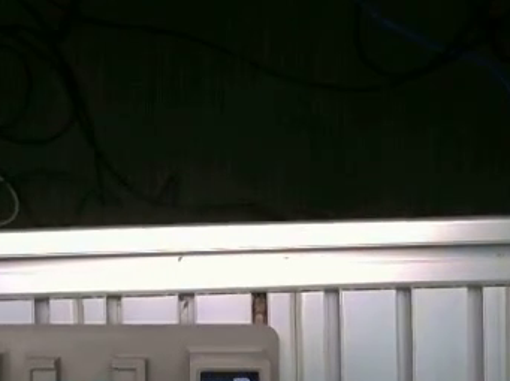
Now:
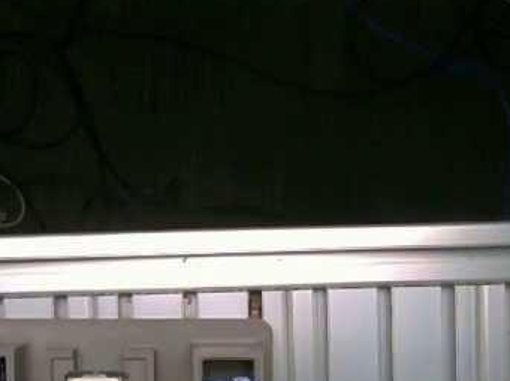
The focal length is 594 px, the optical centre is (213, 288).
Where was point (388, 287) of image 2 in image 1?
[407, 289]
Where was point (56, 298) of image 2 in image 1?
[37, 300]
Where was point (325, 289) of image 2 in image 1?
[337, 290]
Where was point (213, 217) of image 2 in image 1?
[212, 215]
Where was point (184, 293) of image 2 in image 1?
[180, 295]
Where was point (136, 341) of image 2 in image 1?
[126, 349]
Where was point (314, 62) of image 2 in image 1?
[317, 55]
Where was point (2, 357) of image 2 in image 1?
out of view
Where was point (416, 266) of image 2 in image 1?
[439, 265]
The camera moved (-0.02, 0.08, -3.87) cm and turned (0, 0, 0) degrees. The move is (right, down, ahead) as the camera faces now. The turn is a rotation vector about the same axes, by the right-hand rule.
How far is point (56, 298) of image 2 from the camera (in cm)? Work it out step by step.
In image 1: (37, 300)
Lens distortion: small
Without the rotation = (37, 300) rotated by (0, 0, 0) degrees = (37, 300)
Parallax in x = 37 − 56 = -19 px
Pixels from centre = 37 − 213 = -176 px
Depth = (focal length × move right − pixels from centre × move ahead) ÷ parallax = (594 × (-0.02) − (-176) × (-3.87)) ÷ (-19) = (-11.88 − 681.12) ÷ (-19) = -693 ÷ (-19) = 36.5 cm
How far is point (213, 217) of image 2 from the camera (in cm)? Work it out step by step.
In image 1: (212, 215)
Lens distortion: small
Without the rotation = (212, 215) rotated by (0, 0, 0) degrees = (212, 215)
Parallax in y = 215 − 217 = -2 px, too small to triangulate
Depth by eye ≈ 119.3 cm
